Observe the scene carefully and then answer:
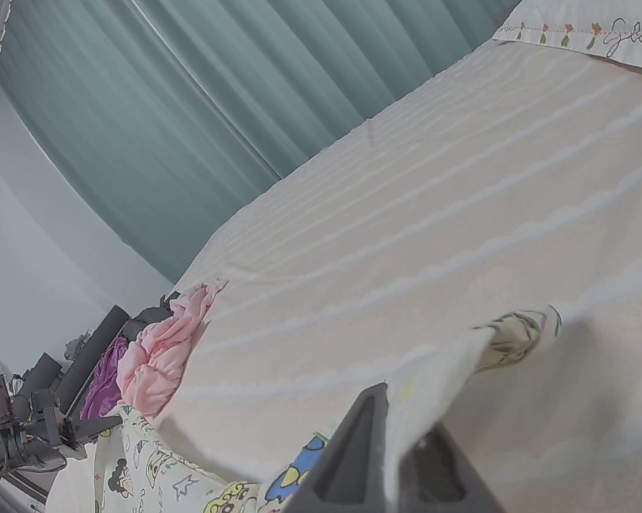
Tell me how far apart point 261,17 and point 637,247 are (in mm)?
1543

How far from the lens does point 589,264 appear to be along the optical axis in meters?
0.132

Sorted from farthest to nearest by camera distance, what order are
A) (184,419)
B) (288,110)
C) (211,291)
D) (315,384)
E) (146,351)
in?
(288,110)
(211,291)
(146,351)
(184,419)
(315,384)

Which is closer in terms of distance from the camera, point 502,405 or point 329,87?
point 502,405

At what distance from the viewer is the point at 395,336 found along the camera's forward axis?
21.8 centimetres

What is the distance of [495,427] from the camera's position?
0.122 metres

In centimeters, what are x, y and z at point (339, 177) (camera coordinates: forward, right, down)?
(66.4, 3.9, -17.5)

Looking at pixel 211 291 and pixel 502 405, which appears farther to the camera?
pixel 211 291

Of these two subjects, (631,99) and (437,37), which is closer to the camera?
(631,99)

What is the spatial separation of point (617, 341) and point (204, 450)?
0.365 metres

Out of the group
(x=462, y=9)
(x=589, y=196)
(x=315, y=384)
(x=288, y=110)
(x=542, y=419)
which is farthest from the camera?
(x=288, y=110)

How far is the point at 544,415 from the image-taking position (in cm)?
10.8

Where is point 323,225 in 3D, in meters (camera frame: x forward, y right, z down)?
(0.506, 0.003, -0.051)

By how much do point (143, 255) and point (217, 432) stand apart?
2656 millimetres

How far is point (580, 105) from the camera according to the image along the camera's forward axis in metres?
0.217

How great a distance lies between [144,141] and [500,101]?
2031 mm

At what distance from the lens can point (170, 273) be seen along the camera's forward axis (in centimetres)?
261.7

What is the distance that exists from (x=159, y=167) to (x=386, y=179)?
1.886 metres

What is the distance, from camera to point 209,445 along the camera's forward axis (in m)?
0.292

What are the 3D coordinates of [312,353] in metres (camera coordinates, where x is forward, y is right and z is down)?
(0.279, -0.010, 0.090)

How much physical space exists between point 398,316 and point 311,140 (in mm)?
1402

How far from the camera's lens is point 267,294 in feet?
1.517

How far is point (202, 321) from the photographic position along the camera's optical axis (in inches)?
24.26
